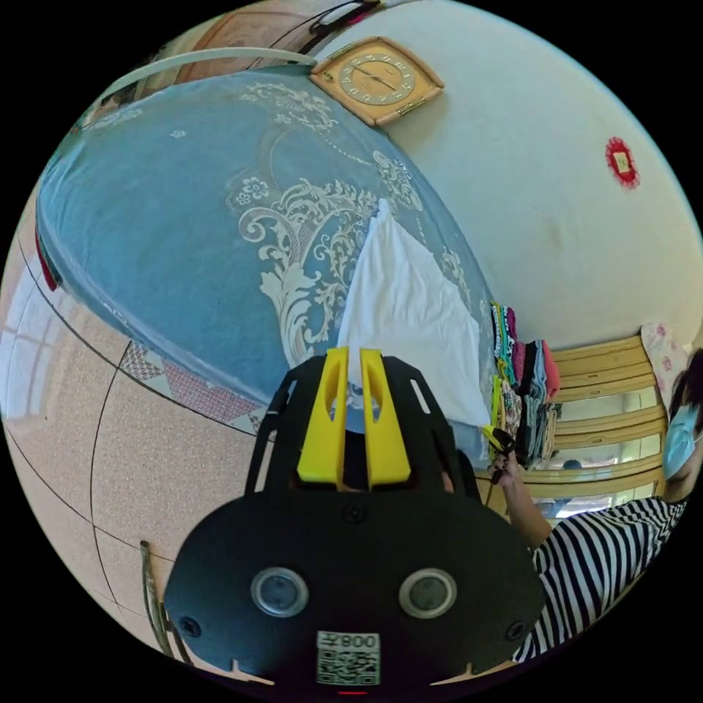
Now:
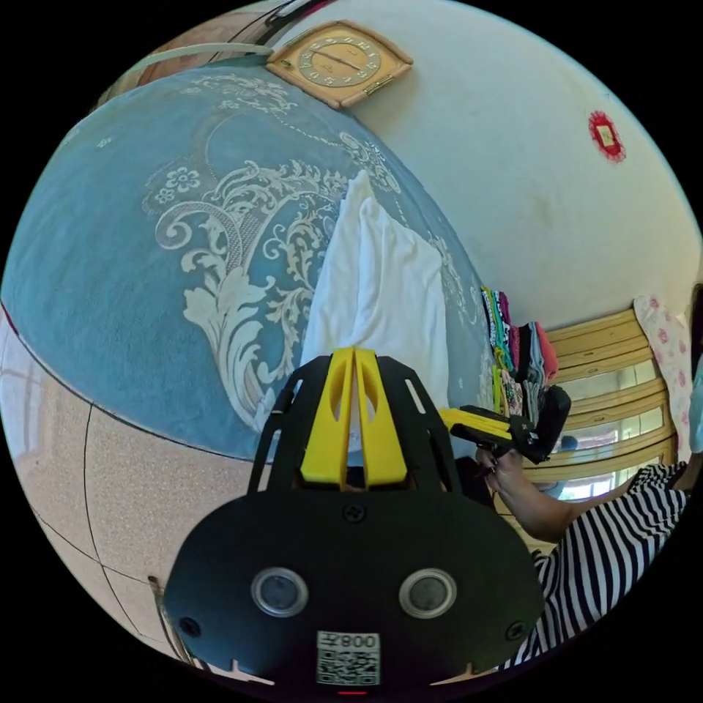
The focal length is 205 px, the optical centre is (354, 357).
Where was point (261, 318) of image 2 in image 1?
[311, 299]
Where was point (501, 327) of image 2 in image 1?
[506, 340]
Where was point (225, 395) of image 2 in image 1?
[282, 346]
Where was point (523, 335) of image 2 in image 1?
[529, 351]
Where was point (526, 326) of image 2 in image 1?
[533, 344]
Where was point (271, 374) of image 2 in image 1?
[313, 337]
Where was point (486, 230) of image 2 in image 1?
[500, 248]
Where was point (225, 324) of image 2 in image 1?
[286, 299]
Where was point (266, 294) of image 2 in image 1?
[314, 284]
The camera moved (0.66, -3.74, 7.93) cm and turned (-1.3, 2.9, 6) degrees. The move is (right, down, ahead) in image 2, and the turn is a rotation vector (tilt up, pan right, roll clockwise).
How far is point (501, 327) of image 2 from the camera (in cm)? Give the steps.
Same point in image 1: (506, 340)
Lens distortion: too large to triangulate
Estimated depth ≈ 89.8 cm
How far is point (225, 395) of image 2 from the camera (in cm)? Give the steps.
Same point in image 1: (282, 346)
Lens distortion: too large to triangulate
Estimated depth ≈ 13.9 cm
